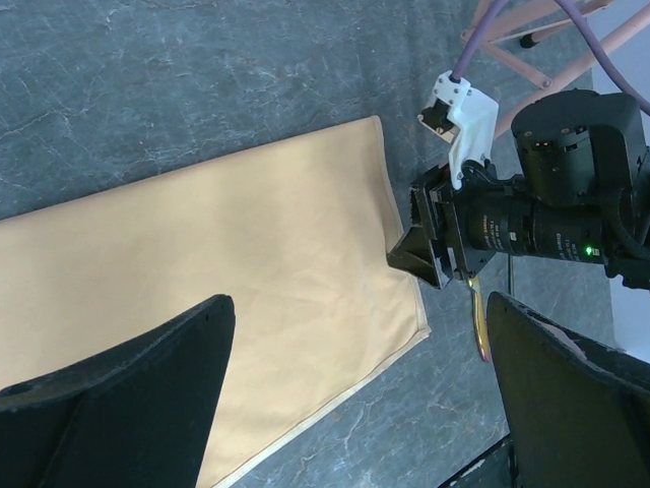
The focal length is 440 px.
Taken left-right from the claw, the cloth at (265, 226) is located 79 mm left.
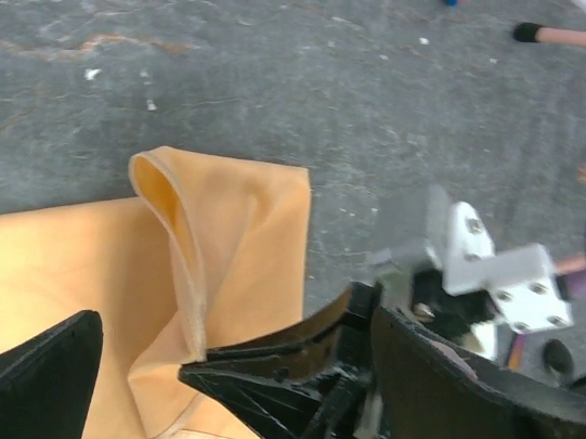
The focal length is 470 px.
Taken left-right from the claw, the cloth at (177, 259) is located 33 mm left.
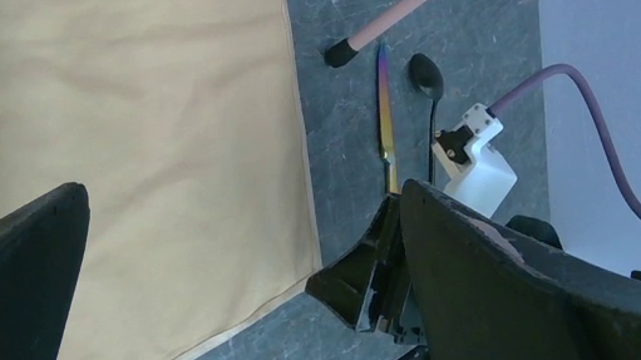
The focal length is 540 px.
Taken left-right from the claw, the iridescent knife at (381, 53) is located 138 mm right.
